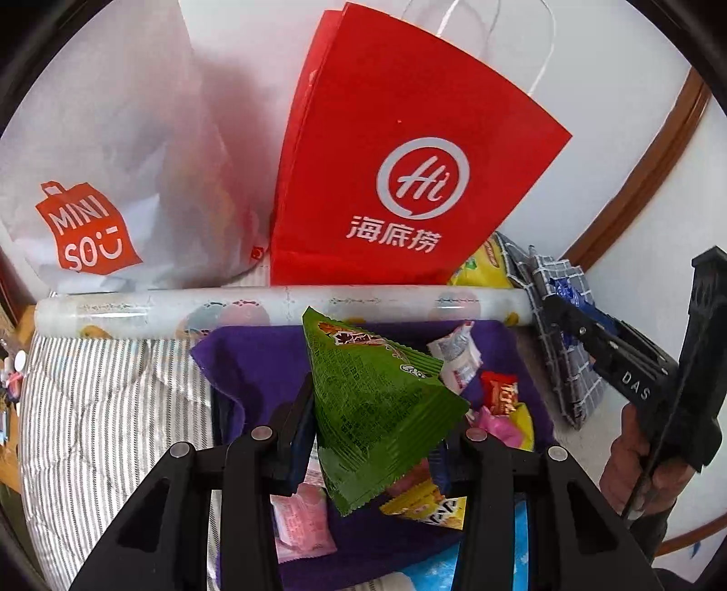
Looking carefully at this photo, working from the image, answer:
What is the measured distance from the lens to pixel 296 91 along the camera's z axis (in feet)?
0.66

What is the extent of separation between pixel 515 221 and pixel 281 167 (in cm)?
42.7

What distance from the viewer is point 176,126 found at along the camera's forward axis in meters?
0.11

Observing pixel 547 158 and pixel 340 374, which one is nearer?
pixel 340 374

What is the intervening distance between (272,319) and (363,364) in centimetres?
15.8

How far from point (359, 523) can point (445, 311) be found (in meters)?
0.23

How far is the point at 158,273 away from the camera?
0.585 ft

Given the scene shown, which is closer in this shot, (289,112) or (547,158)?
(547,158)

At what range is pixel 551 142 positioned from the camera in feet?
0.61

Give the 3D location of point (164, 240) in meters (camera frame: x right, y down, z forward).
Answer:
(-0.149, -0.051, 0.159)

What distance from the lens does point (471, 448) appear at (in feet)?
0.23

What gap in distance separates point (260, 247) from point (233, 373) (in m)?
0.16

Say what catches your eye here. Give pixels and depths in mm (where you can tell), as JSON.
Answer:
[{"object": "green triangular snack packet", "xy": [378, 404], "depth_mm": 74}, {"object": "purple cloth", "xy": [254, 363], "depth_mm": 220}, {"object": "wrapped roll", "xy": [281, 307], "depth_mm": 226}, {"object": "red paper bag", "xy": [400, 173], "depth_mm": 211}, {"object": "white Miniso bag", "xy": [100, 182]}]

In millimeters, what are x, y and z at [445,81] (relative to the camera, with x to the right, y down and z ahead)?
(53, -162, 143)

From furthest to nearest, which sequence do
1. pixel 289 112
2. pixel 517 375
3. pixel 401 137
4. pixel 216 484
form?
pixel 517 375 → pixel 289 112 → pixel 401 137 → pixel 216 484

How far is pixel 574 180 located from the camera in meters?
0.39

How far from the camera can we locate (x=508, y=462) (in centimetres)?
6.1

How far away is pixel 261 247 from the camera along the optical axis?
306 millimetres
